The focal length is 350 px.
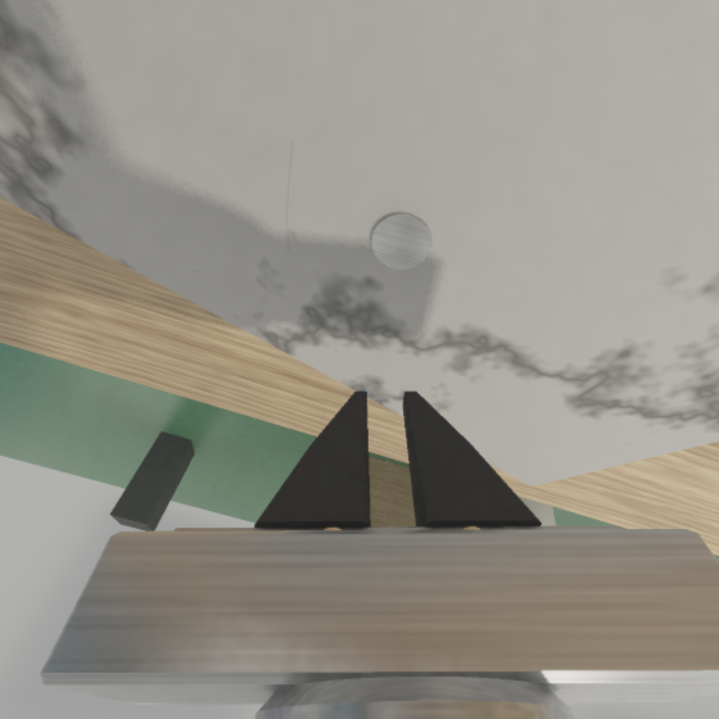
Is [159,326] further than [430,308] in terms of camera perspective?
Yes

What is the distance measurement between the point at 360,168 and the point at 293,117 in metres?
0.027

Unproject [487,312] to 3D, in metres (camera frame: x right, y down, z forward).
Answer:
(0.061, -0.022, 0.164)

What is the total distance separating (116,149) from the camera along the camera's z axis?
0.137 m

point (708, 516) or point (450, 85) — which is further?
point (708, 516)

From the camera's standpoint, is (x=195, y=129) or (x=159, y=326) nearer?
(x=195, y=129)

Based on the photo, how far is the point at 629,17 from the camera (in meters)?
0.088

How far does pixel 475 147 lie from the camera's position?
0.377 ft

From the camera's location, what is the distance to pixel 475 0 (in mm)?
90

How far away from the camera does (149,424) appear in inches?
96.66

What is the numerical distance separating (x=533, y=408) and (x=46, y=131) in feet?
0.889

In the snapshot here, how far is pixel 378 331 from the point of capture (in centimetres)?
18.7

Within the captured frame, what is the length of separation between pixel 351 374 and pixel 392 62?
0.152 meters

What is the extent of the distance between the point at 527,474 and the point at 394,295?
20.2cm

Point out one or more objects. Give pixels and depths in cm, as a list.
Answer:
- coin (402,240): 14.2 cm

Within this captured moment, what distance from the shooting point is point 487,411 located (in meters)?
0.223

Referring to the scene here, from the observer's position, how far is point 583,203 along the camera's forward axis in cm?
12.2

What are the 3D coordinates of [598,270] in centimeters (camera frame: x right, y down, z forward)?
(9.7, -3.6, 13.9)
